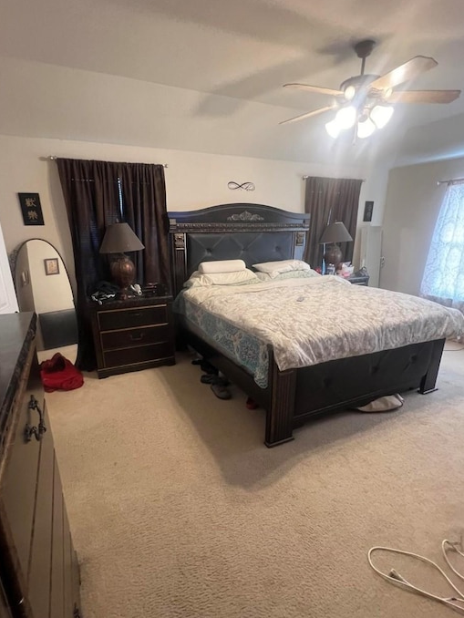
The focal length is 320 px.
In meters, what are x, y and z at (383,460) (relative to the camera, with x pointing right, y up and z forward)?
(0.93, -0.95, 1.97)

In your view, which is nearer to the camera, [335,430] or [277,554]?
[277,554]

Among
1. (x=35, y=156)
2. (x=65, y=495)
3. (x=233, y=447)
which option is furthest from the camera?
(x=35, y=156)

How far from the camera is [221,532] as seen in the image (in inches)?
57.0

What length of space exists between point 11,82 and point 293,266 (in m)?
3.03

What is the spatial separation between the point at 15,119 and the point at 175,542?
3403mm

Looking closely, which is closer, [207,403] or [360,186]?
[207,403]

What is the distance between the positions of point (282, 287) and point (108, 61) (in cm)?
231

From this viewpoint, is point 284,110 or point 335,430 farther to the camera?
point 284,110

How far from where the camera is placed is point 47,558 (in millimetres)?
666

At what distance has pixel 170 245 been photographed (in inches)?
139

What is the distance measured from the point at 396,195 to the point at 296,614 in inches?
200

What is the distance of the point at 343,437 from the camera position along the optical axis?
2.18m

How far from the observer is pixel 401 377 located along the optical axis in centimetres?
261

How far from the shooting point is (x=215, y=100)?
3053 mm

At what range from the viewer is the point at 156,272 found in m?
3.53

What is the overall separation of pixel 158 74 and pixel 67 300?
2.10m

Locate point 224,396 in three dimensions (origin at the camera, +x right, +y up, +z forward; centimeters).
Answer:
(-7, -74, 263)

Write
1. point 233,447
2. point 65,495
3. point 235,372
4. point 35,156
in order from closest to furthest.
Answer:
point 65,495, point 233,447, point 235,372, point 35,156

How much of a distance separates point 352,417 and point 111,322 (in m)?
2.23

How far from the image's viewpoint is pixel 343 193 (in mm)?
4635

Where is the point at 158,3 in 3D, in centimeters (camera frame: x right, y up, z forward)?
(-40, 162, 187)

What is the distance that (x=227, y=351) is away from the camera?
8.13ft
